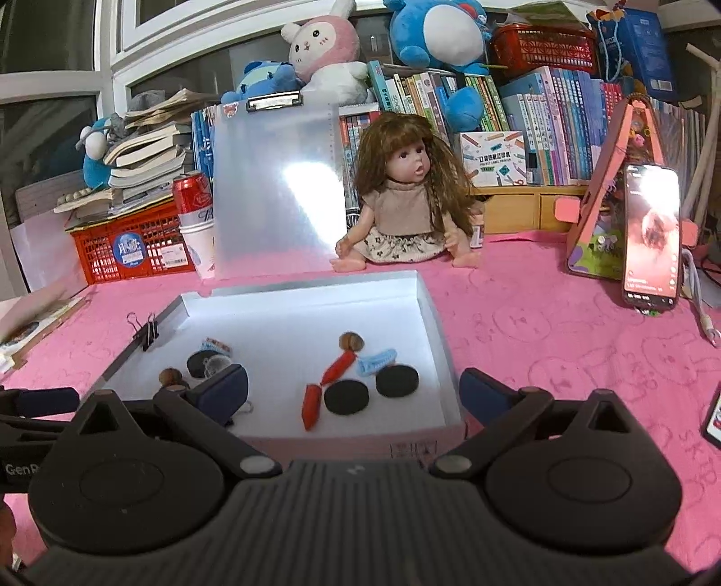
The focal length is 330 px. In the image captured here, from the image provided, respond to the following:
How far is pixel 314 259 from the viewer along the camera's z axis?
51.2 centimetres

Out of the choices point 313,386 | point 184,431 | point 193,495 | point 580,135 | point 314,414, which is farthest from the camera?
point 580,135

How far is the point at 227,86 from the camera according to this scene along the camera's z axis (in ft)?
2.26

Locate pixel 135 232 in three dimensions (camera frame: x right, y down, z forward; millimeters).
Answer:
(-458, -111, 581)

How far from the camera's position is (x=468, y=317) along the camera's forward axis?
334 millimetres

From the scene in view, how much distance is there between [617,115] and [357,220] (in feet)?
1.41

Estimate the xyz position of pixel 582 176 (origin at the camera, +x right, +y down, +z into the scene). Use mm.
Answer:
(441, -216, 521)

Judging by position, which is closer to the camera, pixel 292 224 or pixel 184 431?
pixel 184 431

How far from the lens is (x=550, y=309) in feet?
1.06

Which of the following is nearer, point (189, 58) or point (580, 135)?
point (580, 135)

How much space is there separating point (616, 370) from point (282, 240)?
1.562 ft

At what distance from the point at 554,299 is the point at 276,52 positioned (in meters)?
0.77

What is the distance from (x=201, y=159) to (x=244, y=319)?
35.1cm

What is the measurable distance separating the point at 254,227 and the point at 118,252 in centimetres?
37.1

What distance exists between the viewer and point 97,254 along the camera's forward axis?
24.10 inches

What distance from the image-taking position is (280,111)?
1.674 feet

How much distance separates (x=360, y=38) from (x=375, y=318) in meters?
0.63

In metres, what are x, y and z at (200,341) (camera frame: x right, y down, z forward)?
(-0.172, 0.060, 0.339)

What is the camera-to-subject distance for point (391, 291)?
0.38m

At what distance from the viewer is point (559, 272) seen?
40.0cm

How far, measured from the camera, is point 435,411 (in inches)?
8.62

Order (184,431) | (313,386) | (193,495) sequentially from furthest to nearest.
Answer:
(313,386) → (184,431) → (193,495)

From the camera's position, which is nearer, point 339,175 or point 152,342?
point 152,342
